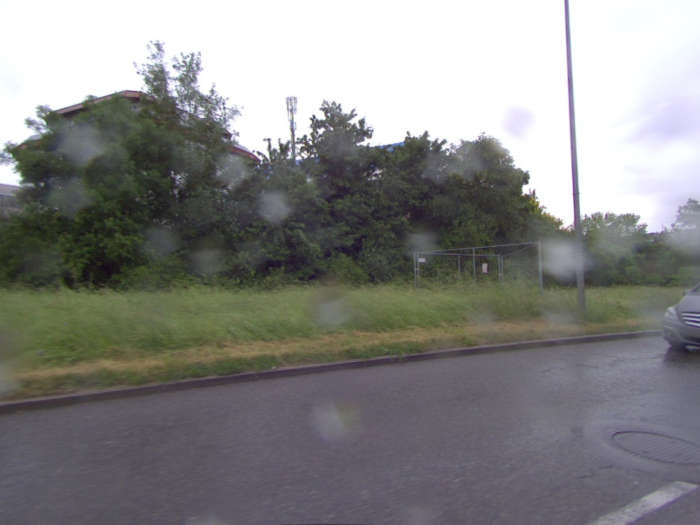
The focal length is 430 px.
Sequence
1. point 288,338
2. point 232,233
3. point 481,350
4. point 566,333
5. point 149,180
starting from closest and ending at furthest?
point 288,338 < point 481,350 < point 566,333 < point 149,180 < point 232,233

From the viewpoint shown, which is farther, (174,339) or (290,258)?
(290,258)

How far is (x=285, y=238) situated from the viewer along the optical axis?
811 inches

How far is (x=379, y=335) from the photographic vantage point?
737 cm

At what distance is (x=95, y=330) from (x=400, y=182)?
21043 mm

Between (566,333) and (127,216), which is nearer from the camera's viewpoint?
(566,333)

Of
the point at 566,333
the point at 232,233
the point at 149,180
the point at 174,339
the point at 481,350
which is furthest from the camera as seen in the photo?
the point at 232,233

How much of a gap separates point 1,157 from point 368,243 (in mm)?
16598

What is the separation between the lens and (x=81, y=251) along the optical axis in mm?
16129

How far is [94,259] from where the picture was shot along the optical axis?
16.0 m

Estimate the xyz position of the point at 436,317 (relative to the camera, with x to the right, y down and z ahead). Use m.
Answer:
(1.73, 1.06, 8.74)

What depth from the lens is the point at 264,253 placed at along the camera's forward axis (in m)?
19.3

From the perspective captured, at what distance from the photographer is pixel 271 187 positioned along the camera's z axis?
2256 cm

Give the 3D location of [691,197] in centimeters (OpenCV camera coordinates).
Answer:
(4191, -764, 5526)

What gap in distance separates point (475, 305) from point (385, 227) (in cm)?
1486

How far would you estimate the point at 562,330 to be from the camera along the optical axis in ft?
29.7

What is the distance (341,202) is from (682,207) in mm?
52135

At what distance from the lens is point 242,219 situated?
23.8 metres

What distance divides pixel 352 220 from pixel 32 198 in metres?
15.0

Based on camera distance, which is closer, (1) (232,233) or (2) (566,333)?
(2) (566,333)

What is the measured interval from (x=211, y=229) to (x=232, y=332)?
1360 cm

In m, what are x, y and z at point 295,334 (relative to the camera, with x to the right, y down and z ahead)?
(-0.91, 1.14, 7.07)

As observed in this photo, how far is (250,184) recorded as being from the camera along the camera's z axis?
25337 mm
